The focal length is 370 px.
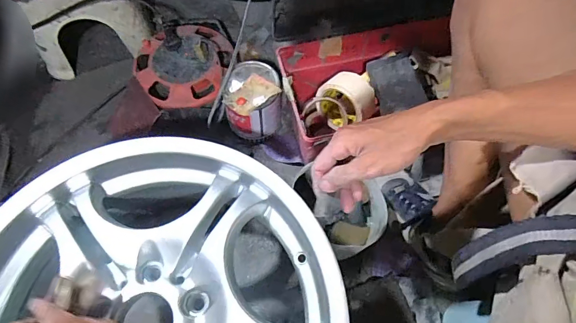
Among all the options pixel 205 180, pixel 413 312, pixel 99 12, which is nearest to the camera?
pixel 205 180

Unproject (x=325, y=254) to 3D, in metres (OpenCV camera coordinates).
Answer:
(0.045, 0.112, 0.446)

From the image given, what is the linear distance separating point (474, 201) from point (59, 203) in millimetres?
566

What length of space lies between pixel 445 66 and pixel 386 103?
17.0cm

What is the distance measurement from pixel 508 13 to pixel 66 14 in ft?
2.29

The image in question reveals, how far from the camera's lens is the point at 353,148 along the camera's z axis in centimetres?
38.4

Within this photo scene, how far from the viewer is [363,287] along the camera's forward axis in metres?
0.62

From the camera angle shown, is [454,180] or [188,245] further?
[454,180]

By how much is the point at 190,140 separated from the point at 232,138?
0.21 m

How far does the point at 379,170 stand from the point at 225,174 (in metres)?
0.23

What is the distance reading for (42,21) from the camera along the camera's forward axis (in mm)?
658

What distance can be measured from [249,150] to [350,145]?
36.7 centimetres

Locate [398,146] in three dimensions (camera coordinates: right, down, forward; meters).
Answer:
(0.107, -0.015, 0.360)

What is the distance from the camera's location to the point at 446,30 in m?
0.70

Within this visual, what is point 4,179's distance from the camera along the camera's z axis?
28.38 inches

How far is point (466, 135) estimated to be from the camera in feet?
1.20

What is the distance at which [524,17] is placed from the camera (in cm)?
40.4

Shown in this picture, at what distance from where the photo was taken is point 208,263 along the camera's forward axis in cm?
45.6

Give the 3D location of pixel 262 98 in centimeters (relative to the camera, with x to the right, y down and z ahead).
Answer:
(-4.3, -10.7, 62.4)

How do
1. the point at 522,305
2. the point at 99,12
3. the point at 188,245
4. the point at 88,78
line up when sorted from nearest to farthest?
the point at 522,305 < the point at 188,245 < the point at 99,12 < the point at 88,78

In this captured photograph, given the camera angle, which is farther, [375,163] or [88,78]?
[88,78]

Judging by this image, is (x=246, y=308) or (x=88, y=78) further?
(x=88, y=78)

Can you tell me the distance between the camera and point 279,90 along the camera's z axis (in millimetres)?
635
